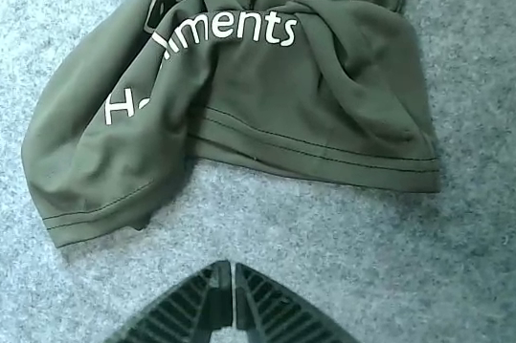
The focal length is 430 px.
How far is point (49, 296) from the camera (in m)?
0.27
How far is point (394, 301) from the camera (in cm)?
24.0
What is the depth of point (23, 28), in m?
0.28
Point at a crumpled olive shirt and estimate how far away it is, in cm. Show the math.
Location: (267, 87)
Edge pixels: (31, 121), (421, 63)
Apparent span = √((421 - 31)² + (121 - 63)²) = 394 px
Physical span ≈ 22.2 cm
Depth = focal length · physical span / apparent span = 430 · 22.2 / 394 = 24.2 cm
